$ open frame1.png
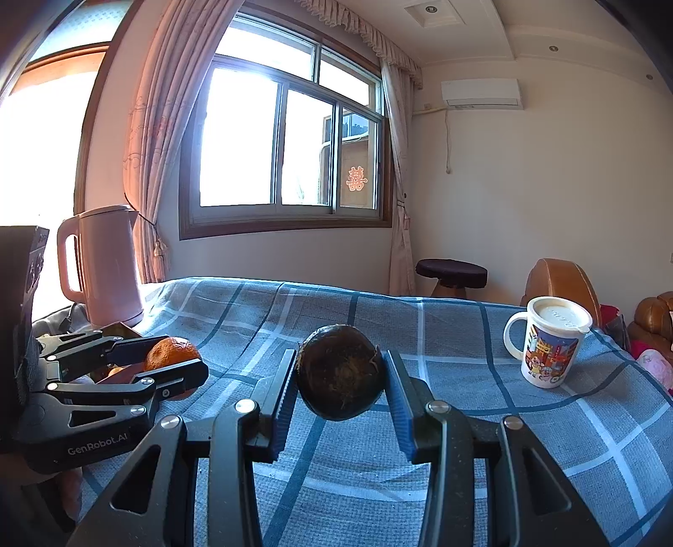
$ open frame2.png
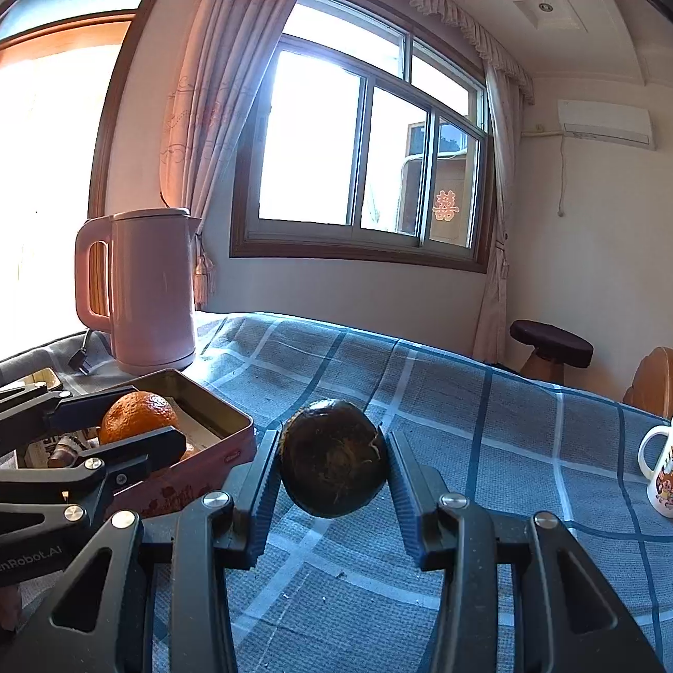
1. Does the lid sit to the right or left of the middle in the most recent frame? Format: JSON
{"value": "left"}
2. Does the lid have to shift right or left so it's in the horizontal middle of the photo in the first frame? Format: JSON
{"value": "left"}
